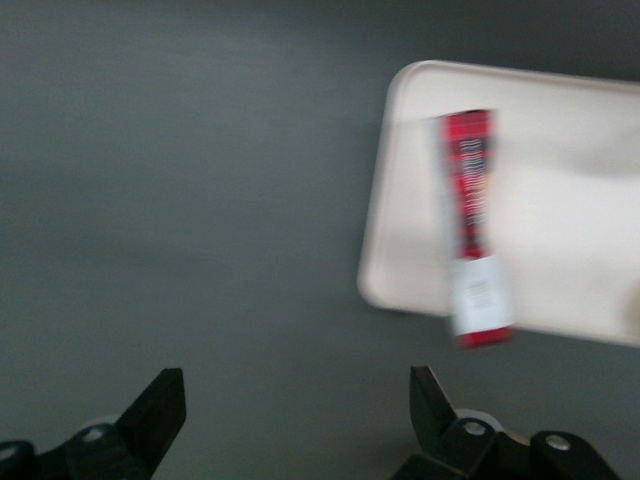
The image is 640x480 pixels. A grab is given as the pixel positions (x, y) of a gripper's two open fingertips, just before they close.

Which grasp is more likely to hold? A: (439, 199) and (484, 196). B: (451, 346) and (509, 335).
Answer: A

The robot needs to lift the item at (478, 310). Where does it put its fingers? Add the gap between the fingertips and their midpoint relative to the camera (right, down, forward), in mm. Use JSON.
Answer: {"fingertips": [[443, 249], [488, 238]], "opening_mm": 47, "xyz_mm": [149, -1, 403]}

